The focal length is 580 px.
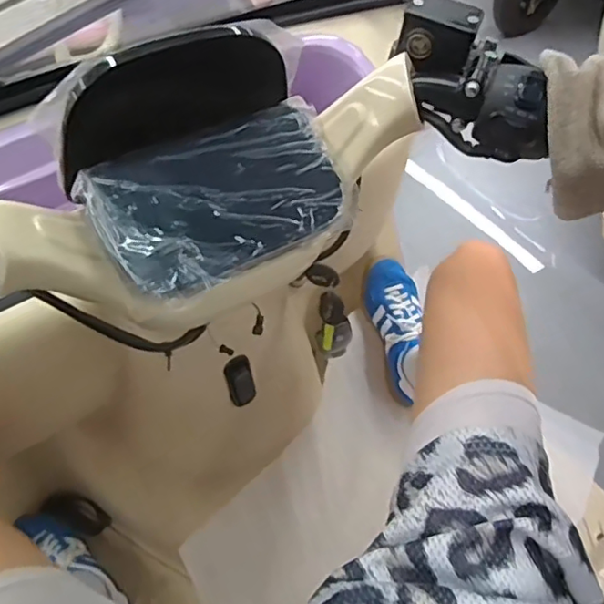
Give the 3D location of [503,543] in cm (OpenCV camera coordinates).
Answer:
(15.6, 18.7, 44.0)

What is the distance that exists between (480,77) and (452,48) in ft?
0.129

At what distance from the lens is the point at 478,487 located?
0.458 m

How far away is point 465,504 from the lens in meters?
0.456

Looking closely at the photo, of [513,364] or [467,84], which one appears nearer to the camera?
[467,84]

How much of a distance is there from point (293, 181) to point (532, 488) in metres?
0.303

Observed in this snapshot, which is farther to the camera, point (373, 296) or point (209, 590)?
point (373, 296)

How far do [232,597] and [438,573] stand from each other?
15.54 inches

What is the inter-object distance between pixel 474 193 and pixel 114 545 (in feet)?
4.166

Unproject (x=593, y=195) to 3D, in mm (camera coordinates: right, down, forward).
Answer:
(198, -72, 387)

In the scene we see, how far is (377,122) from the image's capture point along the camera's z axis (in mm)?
430

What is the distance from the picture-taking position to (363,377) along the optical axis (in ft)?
3.344

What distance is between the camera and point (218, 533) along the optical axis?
0.719 m

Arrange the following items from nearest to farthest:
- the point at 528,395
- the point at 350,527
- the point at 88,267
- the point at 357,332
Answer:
1. the point at 88,267
2. the point at 528,395
3. the point at 350,527
4. the point at 357,332

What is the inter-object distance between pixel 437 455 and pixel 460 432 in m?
0.028

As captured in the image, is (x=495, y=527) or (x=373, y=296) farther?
(x=373, y=296)

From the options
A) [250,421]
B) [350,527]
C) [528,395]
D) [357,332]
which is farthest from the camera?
[357,332]

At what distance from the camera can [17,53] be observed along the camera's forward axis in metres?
1.312

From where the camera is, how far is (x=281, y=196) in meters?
0.416

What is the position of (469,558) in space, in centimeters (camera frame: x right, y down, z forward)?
(12.8, 19.5, 43.3)

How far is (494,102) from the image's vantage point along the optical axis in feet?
1.296

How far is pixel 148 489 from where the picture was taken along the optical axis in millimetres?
756

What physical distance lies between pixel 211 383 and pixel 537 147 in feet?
1.349
